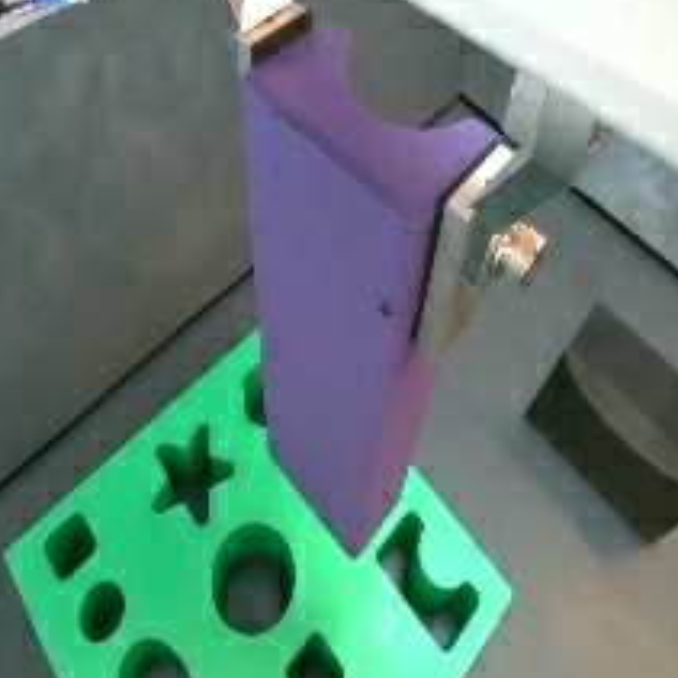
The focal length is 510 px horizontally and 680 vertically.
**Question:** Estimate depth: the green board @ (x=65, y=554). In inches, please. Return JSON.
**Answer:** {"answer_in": 12.8}

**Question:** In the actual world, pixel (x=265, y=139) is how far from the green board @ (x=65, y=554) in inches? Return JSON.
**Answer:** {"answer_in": 11.4}

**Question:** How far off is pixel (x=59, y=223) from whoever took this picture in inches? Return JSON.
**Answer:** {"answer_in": 14.5}

